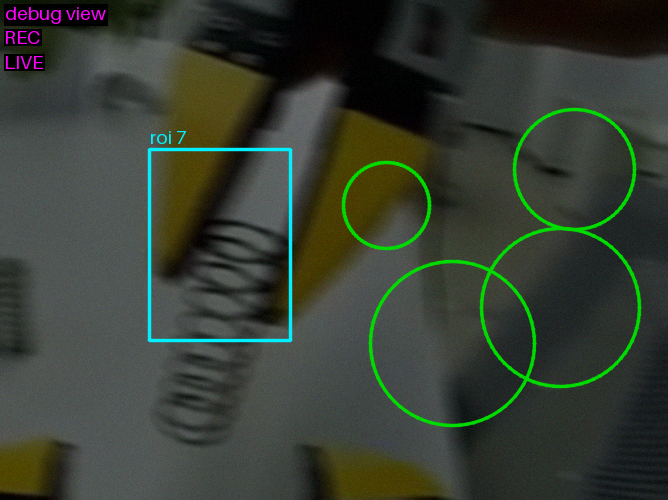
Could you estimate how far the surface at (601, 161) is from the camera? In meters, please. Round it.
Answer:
Its depth is about 3.45 meters.
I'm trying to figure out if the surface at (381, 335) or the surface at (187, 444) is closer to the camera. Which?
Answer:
The surface at (187, 444) is nearer the lens.
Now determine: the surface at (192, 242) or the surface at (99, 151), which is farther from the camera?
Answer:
Farther: the surface at (99, 151)
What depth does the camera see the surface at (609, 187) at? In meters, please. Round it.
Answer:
It's 0.29 meters away.
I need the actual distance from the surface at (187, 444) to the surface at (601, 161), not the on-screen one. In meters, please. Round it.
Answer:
Looks like 3.81 meters.
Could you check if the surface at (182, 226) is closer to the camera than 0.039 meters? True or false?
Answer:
false
